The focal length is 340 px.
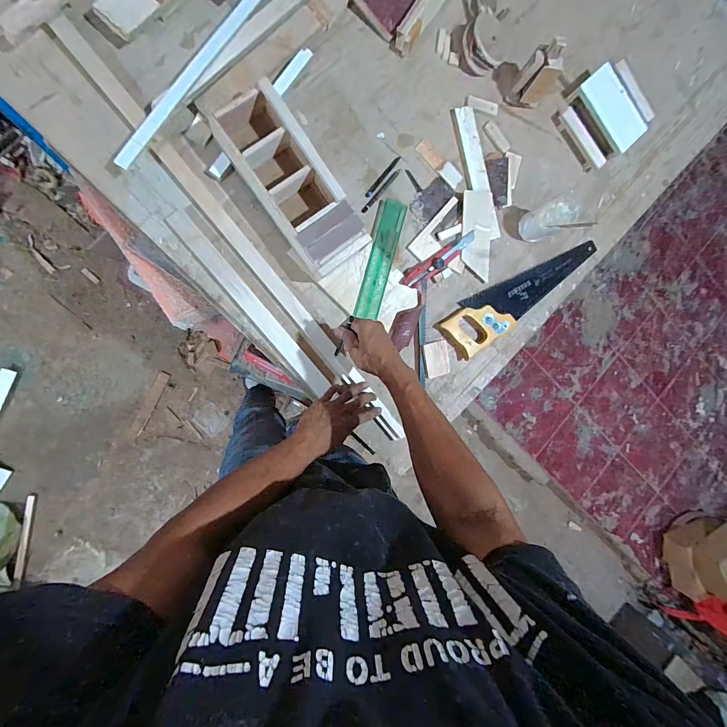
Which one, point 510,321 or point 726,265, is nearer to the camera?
point 510,321

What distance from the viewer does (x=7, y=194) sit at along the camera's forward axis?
111.0cm

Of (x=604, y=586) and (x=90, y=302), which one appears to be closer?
(x=90, y=302)

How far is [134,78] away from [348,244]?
0.443 meters

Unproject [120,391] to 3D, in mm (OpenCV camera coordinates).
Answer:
(-889, 102, 1253)

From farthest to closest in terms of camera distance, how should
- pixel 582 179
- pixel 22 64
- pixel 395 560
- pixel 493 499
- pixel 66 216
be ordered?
pixel 66 216
pixel 582 179
pixel 22 64
pixel 493 499
pixel 395 560

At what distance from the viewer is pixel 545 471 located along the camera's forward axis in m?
1.491

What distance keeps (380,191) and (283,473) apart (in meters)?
0.543

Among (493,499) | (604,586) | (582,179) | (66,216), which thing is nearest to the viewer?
(493,499)

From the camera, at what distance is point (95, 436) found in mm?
1239

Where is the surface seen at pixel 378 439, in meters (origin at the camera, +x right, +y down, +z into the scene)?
(0.031, 0.158, 0.718)

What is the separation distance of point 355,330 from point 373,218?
258 millimetres

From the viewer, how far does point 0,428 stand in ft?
3.810

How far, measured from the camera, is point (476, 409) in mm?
1434

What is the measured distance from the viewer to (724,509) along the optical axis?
1634mm

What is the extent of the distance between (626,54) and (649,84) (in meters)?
0.097

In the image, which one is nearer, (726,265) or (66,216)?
(66,216)

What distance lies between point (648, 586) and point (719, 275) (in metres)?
1.530

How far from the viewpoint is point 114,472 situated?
1263 millimetres

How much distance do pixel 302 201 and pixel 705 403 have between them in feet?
6.837

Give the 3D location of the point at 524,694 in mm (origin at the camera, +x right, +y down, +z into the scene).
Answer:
(94, 193, 203)

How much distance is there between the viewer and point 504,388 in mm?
1413

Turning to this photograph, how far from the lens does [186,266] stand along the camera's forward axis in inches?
23.43
